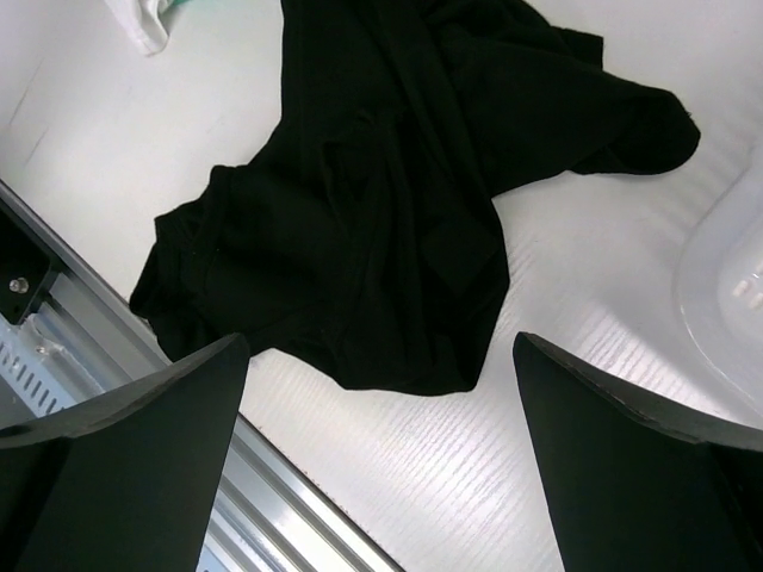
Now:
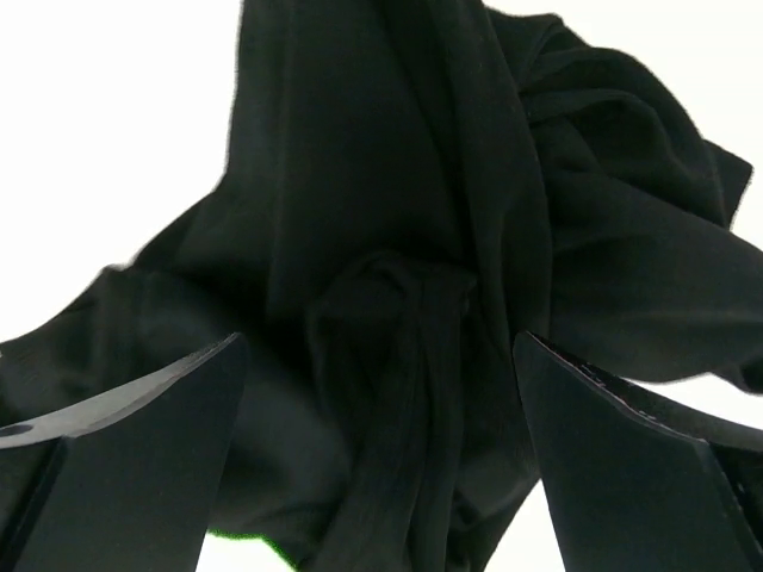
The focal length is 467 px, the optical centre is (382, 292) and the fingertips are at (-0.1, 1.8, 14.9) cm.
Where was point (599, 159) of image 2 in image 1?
[472, 35]
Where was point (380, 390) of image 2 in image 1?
[364, 195]
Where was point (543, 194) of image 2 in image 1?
[435, 52]
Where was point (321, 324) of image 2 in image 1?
[325, 153]
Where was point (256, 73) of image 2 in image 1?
[292, 46]
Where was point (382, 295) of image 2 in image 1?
[356, 127]
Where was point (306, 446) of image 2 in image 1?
[325, 238]
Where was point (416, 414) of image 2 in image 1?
[383, 192]
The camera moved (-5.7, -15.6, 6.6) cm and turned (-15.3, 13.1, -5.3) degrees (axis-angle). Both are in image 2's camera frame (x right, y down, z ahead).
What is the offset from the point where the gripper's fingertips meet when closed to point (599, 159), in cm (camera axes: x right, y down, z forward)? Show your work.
In image 1: (472, 35)
Lens distortion: small
Without the rotation = (472, 35) rotated by (15.3, -13.1, 5.3) degrees = (405, -143)
Disparity in y = -143 - 159 = -302 px
Pixels from centre = -143 - 292 = -435 px
Depth = (focal length * move down - pixels from centre * move ahead) / disparity = (467 * (-15.6) - (-435) * 6.6) / (-302) = (-7285.2 - (-2871)) / (-302) = -4414.2 / (-302) = 14.6 cm
Right of the camera = (x - centre x) * depth / focal length = (599 - 382) * 14.6 / 467 = 6.8 cm
Down from the camera = (y - centre y) * depth / focal length = (159 - 292) * 14.6 / 467 = -4.2 cm
From the fingertips = (right, down, depth) - fingertips = (6.8, -4.2, 14.6) - (-0.1, 1.8, 14.9) = (6.9, -6.0, -0.3) cm
Between the fingers? no
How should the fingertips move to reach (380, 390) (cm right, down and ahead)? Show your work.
In image 1: (364, 195)
Lens distortion: small
Without the rotation = (364, 195) rotated by (15.3, -13.1, 5.3) degrees = (263, 40)
Disparity in y = 40 - 390 = -350 px
Pixels from centre = 40 - 292 = -252 px
Depth = (focal length * move down - pixels from centre * move ahead) / disparity = (467 * (-15.6) - (-252) * 6.6) / (-350) = (-7285.2 - (-1663.2)) / (-350) = -5622 / (-350) = 16.1 cm
Right of the camera = (x - centre x) * depth / focal length = (380 - 382) * 16.1 / 467 = -0.1 cm
Down from the camera = (y - centre y) * depth / focal length = (390 - 292) * 16.1 / 467 = 3.4 cm
From the fingertips = (right, down, depth) - fingertips = (-0.1, 3.4, 16.1) - (-0.1, 1.8, 14.9) = (0.0, 1.6, 1.2) cm
Between the fingers? no
